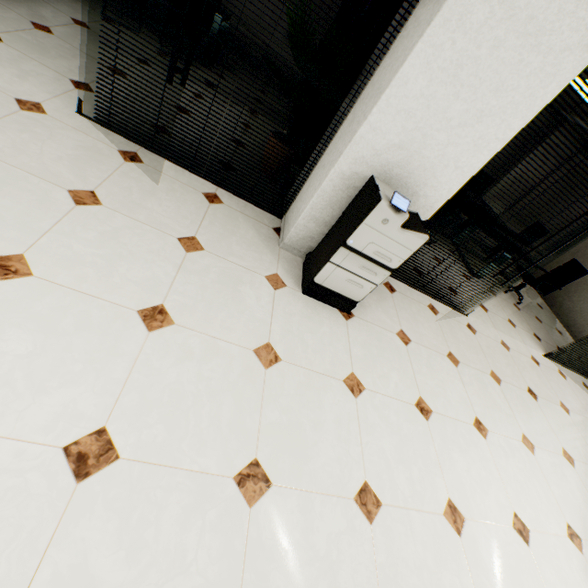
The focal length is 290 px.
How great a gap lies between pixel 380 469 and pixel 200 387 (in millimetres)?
1293

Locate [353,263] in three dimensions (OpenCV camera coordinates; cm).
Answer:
(48, -25, 240)

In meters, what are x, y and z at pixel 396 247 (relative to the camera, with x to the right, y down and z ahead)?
(0.79, -0.36, 2.27)

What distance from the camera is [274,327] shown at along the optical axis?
87.2 inches

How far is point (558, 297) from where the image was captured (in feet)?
23.8

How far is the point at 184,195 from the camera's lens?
263 cm

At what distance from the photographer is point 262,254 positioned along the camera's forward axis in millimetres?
2684

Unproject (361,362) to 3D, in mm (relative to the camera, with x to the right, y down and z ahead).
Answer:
(570, 577, 2480)

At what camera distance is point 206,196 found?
2795 millimetres

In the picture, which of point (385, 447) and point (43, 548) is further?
point (385, 447)

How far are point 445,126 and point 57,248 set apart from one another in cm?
267

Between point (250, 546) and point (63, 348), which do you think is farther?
point (63, 348)

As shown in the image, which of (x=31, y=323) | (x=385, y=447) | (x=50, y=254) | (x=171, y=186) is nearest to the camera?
(x=31, y=323)

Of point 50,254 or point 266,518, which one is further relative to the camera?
point 50,254

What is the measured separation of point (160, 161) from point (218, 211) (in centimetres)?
73

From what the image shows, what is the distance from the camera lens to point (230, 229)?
2.67 m

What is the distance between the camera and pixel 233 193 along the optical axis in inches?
121

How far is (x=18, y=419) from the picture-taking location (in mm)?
1195

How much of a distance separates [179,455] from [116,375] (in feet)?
1.66

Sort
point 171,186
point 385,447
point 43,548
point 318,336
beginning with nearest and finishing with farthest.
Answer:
point 43,548, point 385,447, point 318,336, point 171,186

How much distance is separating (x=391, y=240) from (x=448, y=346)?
191 centimetres

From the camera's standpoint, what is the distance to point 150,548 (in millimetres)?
1161

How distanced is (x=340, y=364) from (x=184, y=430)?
127 centimetres
